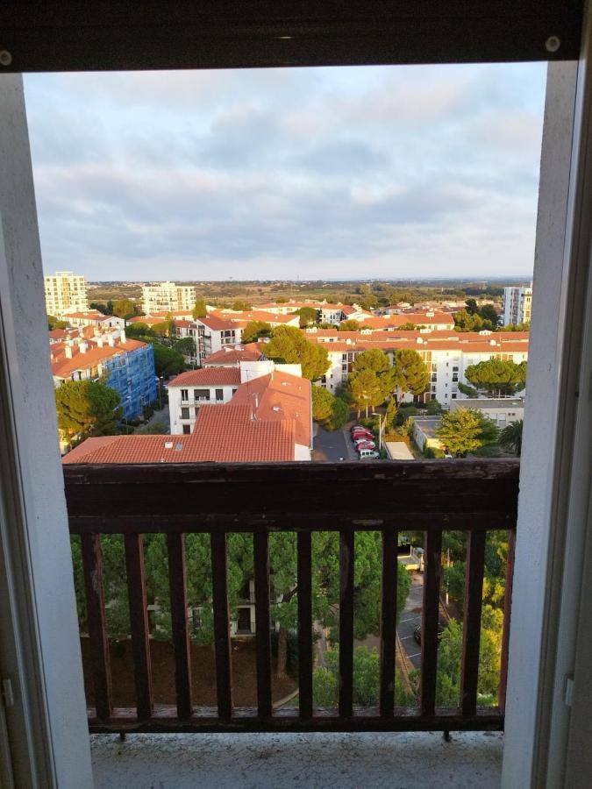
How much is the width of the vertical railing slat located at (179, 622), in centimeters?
4.0 centimeters
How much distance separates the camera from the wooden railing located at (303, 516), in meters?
1.689 meters
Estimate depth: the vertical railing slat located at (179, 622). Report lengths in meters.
1.766 meters
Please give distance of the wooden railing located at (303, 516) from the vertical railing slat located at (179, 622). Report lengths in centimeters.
48.2 centimeters
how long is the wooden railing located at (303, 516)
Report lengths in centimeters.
117.4 centimeters
